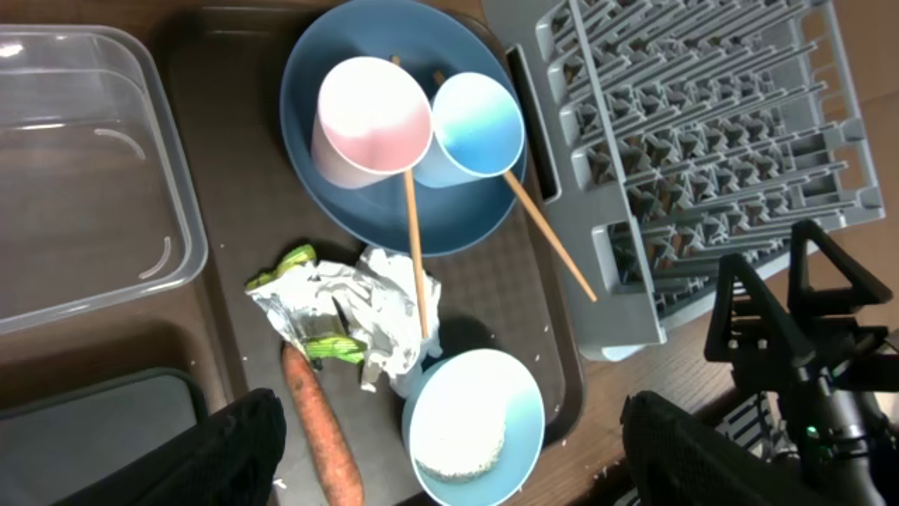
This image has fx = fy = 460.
1. Would the hand remain short of the light-blue cup at [475, 149] following a 70 cm forward move along its axis? True or false?
False.
2. Would a move to the left bring the gripper in line with the carrot? True or false?
True.
3. Left or right: where is the black tray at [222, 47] relative to the jaws?
left
